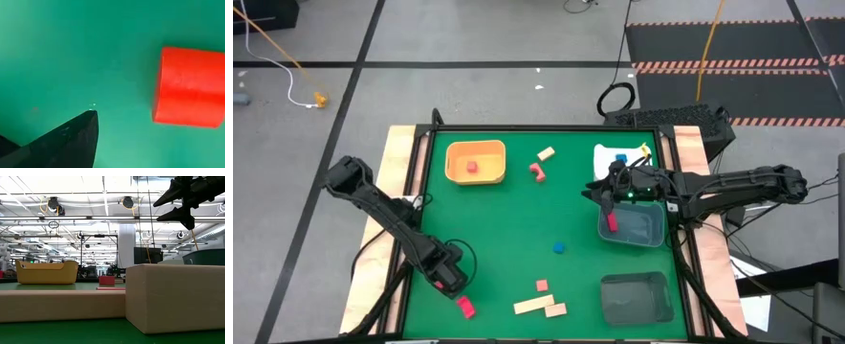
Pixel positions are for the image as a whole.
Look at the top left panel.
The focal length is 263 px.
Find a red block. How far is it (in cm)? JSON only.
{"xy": [191, 86], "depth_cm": 10.3}
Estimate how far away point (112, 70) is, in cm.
12.2
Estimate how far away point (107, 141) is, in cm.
15.1
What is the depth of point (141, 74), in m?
0.124
